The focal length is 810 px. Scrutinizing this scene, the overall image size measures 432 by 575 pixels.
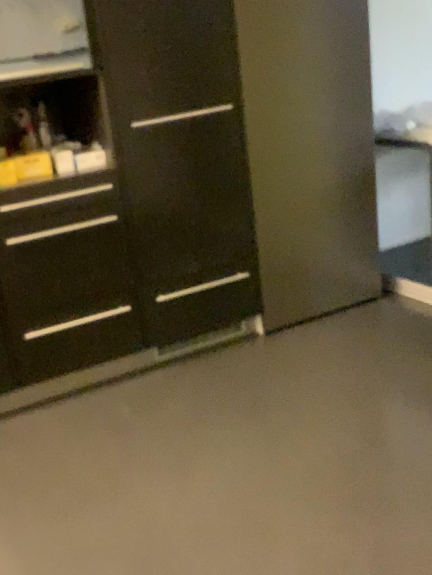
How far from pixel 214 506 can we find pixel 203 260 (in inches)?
48.2

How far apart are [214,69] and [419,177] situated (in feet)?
6.09

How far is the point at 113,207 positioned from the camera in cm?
315

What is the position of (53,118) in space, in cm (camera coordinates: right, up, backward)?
(-68, 71, -333)

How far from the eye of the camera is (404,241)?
4716mm

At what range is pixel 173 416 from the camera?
3058mm

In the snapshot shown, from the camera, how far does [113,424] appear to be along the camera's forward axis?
3047 mm

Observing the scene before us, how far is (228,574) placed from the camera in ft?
7.10

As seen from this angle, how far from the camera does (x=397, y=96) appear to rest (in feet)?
14.6

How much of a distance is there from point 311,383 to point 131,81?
1.37 metres

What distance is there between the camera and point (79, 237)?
3098 millimetres

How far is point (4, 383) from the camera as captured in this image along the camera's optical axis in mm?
3099

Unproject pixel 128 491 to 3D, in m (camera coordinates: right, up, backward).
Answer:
(-0.28, -0.66, -2.59)

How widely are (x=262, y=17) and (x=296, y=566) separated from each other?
2.14 m

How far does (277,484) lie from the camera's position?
2.55m

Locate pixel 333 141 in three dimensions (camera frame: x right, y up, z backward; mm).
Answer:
(520, 651, -3601)
